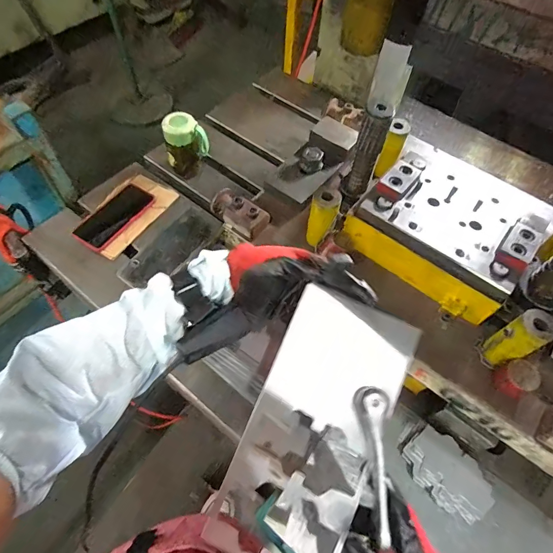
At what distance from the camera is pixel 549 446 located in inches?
17.43

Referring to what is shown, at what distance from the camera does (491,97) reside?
164.2 centimetres

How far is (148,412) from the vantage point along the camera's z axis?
4.582 ft

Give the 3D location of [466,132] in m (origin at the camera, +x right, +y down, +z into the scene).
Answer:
(0.646, -0.490, 1.282)

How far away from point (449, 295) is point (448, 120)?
103.2cm

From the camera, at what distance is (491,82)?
162.1 centimetres

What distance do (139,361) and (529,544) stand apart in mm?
572

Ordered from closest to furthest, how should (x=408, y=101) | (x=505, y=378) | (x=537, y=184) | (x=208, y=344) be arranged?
(x=208, y=344) → (x=505, y=378) → (x=537, y=184) → (x=408, y=101)

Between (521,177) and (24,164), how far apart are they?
4.634 feet

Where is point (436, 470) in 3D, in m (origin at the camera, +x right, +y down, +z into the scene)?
(0.226, 0.274, 0.532)

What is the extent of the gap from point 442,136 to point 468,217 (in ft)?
2.821

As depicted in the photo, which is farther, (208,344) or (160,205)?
(160,205)

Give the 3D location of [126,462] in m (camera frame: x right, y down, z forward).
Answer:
(-0.555, 0.690, 1.396)

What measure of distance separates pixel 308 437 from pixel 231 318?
0.307 m

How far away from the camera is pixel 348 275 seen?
0.400 metres

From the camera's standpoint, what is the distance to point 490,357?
50.1cm

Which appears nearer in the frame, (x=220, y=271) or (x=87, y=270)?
(x=220, y=271)

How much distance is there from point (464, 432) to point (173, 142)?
0.740 metres

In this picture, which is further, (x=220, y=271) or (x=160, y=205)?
(x=160, y=205)

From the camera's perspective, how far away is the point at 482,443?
52.1cm

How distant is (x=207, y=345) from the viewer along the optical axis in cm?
34.5

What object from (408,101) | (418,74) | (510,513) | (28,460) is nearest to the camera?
(28,460)

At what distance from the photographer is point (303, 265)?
0.365 meters
